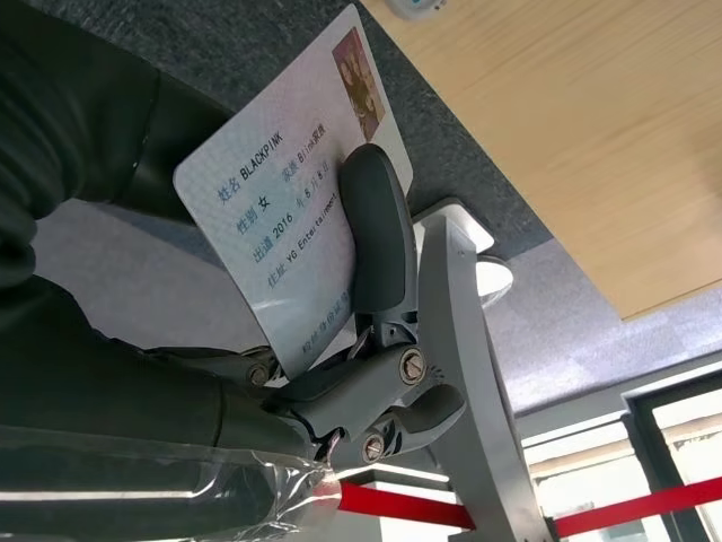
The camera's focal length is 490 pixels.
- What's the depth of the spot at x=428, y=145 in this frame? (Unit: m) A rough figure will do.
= 1.26
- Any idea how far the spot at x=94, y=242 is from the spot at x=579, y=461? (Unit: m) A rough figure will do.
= 3.19
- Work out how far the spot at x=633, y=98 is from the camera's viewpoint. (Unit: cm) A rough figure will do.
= 29
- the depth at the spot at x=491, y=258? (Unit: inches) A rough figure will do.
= 66
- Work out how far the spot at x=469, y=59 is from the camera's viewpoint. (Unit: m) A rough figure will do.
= 0.26
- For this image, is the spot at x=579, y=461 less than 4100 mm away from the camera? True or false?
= True.
